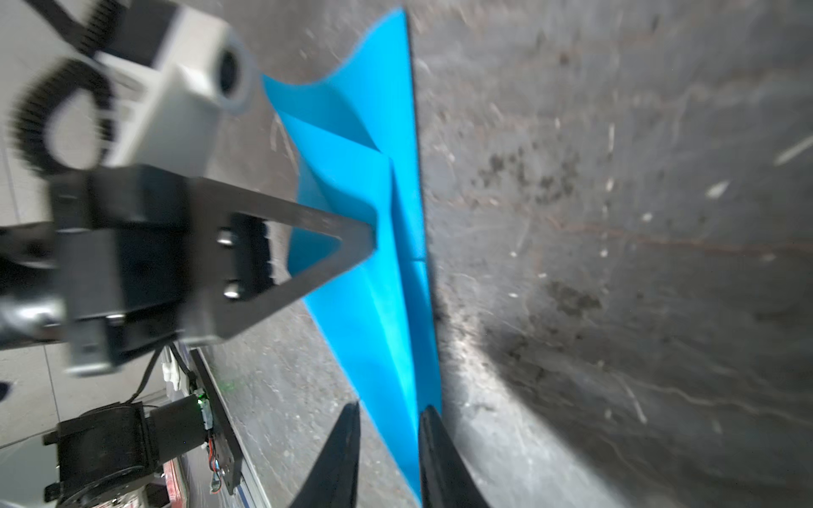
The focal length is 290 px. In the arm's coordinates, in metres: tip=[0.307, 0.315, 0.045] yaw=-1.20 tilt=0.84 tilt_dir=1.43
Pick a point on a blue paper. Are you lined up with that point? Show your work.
Blue paper: at (348, 117)
Where the gripper would land if lowered vertically: (447, 375)
Gap right in the image ≈ -0.057 m
Gap up in the image ≈ 0.110 m
Image right, in the arm's axes = (cos(yaw), sin(yaw)) = (cos(-1.20), sin(-1.20)) = (0.362, -0.932)
Image up, in the arm's axes = (-sin(yaw), cos(yaw)) = (0.932, 0.362)
Move = gap right × image right + gap up × image up = -0.057 × (0.362, -0.932) + 0.110 × (0.932, 0.362) = (0.082, 0.093) m
Goal = tip + move = (0.307, 0.315) + (0.082, 0.093) = (0.389, 0.408) m
Length of the move = √(0.082² + 0.093²) = 0.124 m
Lined up (within 0.02 m)? 0.124 ≥ 0.02, so no
